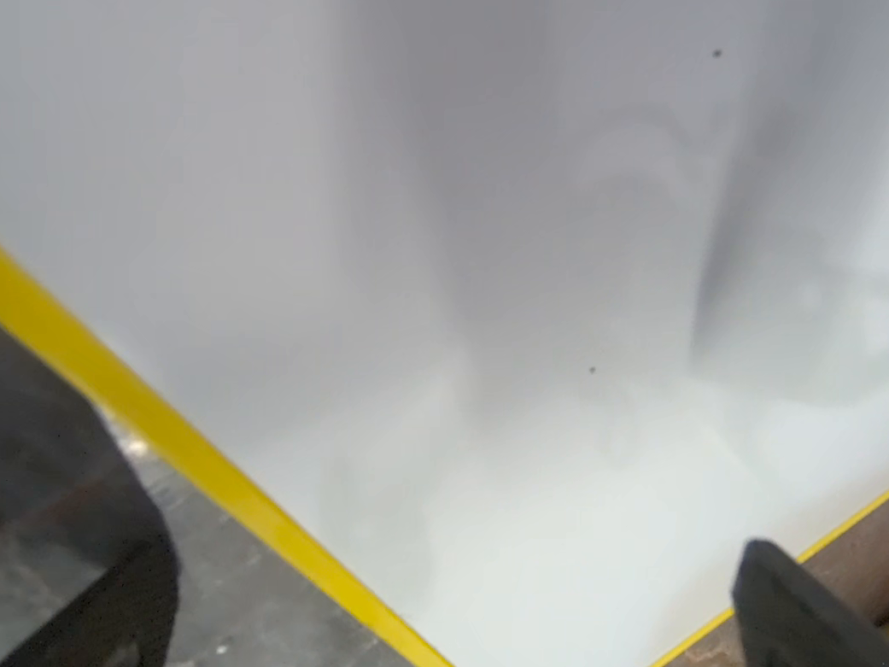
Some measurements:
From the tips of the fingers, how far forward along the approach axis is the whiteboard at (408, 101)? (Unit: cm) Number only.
1.2
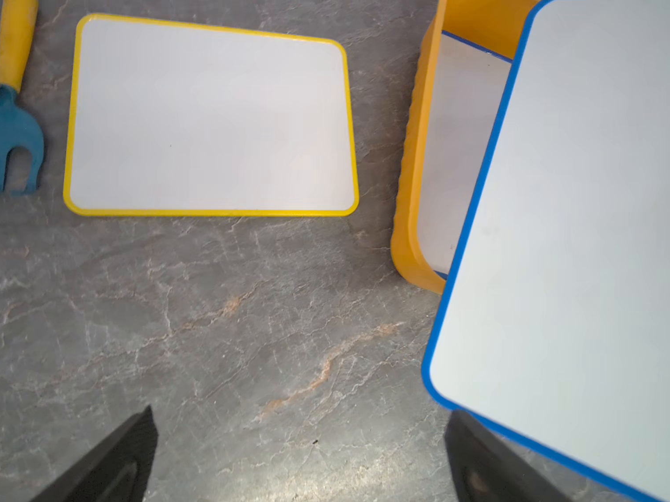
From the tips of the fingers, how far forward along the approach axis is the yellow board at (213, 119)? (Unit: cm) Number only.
29.4
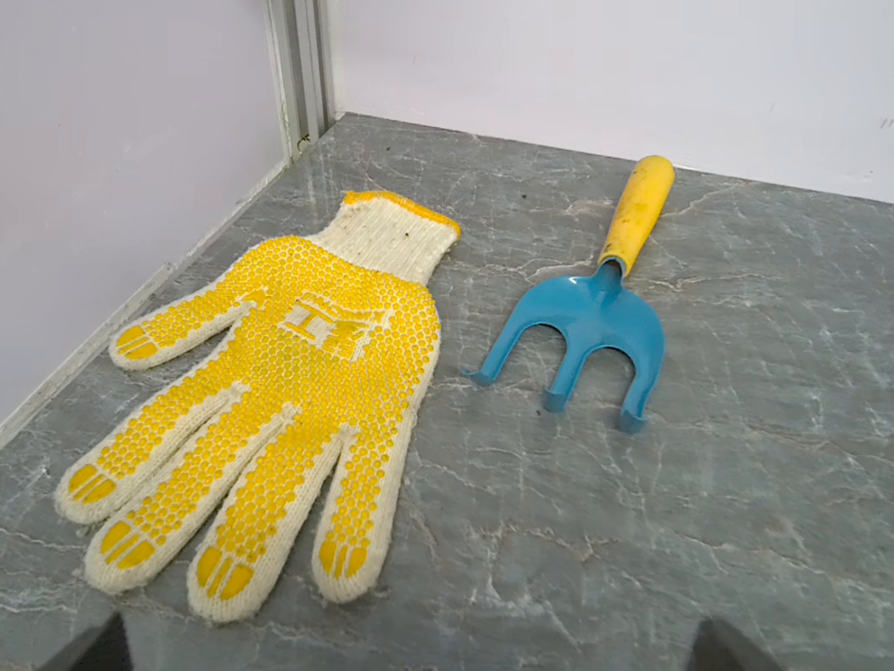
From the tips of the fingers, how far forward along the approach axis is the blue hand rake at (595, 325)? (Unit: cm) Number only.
18.4
